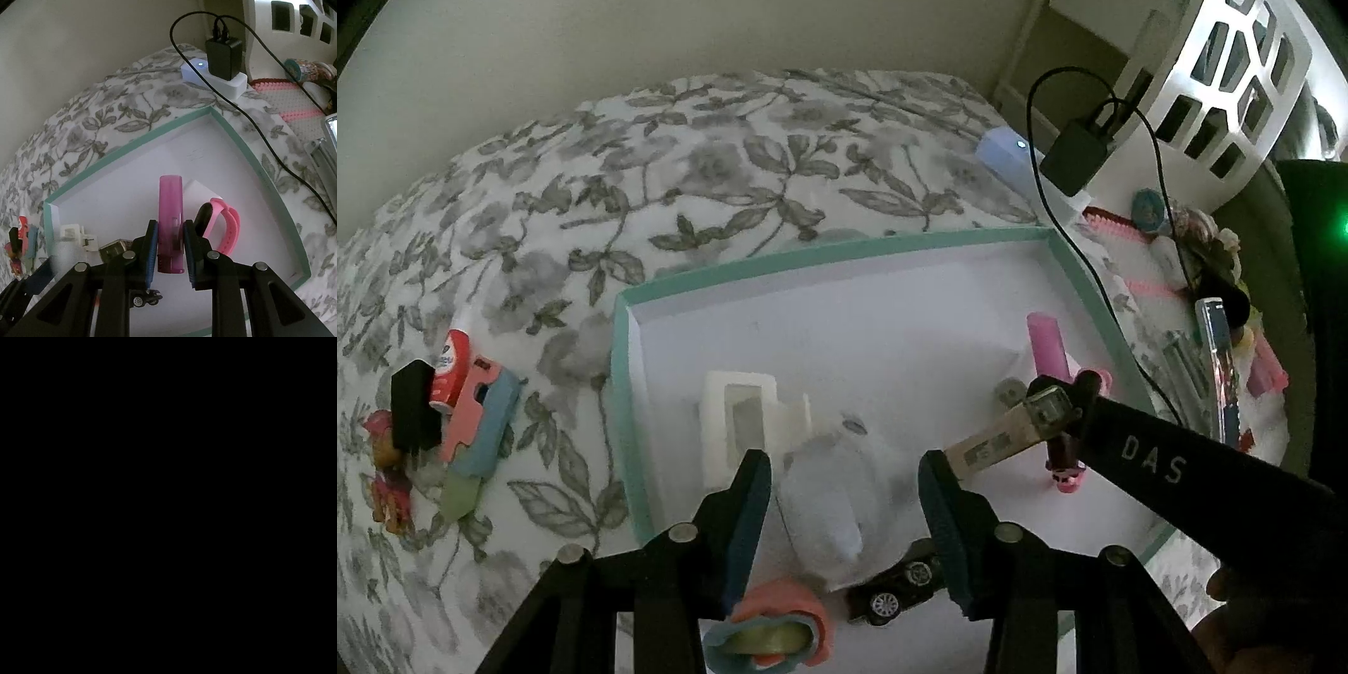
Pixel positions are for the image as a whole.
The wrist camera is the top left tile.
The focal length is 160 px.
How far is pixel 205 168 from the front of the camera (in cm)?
18.3

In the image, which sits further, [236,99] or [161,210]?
[236,99]

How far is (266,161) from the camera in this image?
0.17 meters

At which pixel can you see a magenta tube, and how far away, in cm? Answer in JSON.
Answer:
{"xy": [170, 207], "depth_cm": 12.1}

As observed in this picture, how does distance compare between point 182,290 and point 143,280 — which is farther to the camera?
point 182,290

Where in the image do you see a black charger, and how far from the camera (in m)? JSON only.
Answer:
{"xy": [220, 62], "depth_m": 0.184}

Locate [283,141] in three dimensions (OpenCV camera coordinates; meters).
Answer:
(0.156, -0.041, 0.175)

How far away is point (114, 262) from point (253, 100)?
272mm

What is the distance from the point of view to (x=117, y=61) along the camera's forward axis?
38.3 centimetres

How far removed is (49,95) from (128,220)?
48.2 cm

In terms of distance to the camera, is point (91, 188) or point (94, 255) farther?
point (91, 188)

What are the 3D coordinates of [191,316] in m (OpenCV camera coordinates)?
(0.025, 0.158, 0.114)

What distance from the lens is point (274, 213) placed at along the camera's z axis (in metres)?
0.14

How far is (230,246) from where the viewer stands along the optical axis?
0.428 feet

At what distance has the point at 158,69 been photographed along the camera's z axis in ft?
1.02

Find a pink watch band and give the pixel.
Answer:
(223, 228)

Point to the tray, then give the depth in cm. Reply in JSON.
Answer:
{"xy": [127, 153], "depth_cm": 20.4}

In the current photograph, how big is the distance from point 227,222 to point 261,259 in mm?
61

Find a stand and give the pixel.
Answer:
[328, 176]

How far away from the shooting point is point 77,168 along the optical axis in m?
0.24

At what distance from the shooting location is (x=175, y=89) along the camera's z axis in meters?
0.26

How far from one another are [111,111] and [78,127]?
83mm
